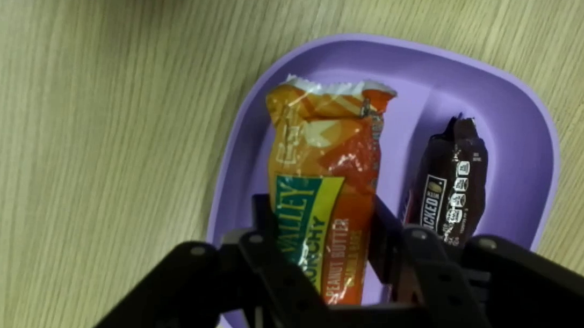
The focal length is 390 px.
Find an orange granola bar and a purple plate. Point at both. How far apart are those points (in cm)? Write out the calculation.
Orange granola bar: pixel (321, 148), depth ≈ 14.0 cm
Purple plate: pixel (522, 148), depth ≈ 22.5 cm
Difference across the image ≈ 13.3 cm
Depth difference = 22.5 − 14.0 = 8.5 cm
Distance = √(difference across the image² + depth difference²) = √(13.3² + 8.5²) = 15.8 cm
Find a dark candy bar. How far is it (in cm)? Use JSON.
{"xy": [455, 186], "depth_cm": 20.4}
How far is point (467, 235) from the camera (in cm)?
21.1
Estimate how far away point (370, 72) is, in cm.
21.8
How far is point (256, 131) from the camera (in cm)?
21.4
